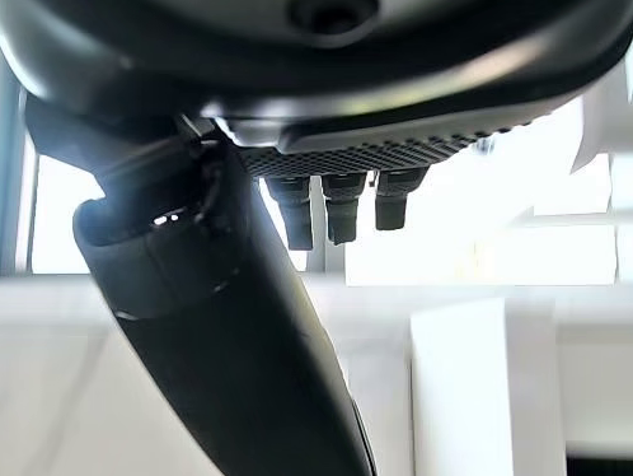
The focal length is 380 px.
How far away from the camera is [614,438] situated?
31.8 centimetres

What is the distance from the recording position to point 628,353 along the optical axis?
33.3 centimetres

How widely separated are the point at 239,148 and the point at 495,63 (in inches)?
1.38

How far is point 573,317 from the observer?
0.34 meters

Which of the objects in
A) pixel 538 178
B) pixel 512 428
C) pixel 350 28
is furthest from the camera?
pixel 538 178

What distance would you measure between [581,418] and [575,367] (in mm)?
42

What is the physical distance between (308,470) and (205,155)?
0.05 meters

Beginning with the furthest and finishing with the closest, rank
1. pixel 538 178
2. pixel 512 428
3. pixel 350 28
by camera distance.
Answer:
1. pixel 538 178
2. pixel 512 428
3. pixel 350 28

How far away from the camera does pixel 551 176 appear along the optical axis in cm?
35.6

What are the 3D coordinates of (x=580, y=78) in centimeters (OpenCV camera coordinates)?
(3.2, -1.9, 5.1)

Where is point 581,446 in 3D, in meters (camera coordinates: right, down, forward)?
(0.220, 0.173, 0.318)

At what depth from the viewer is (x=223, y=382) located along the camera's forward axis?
0.06 metres

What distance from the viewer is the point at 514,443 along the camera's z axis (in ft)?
0.98

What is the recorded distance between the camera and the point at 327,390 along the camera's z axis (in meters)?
0.06

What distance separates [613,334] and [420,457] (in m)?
0.46

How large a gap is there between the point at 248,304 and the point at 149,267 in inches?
0.57

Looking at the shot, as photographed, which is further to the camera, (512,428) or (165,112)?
(512,428)

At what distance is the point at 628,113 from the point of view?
1.077 feet

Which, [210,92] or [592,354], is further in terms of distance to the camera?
[592,354]

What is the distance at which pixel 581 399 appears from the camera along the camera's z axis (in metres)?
0.33

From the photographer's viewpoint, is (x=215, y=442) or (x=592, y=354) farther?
(x=592, y=354)

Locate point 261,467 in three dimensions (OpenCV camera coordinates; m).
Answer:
(-0.009, 0.038, 0.061)

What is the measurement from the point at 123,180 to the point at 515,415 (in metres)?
0.35
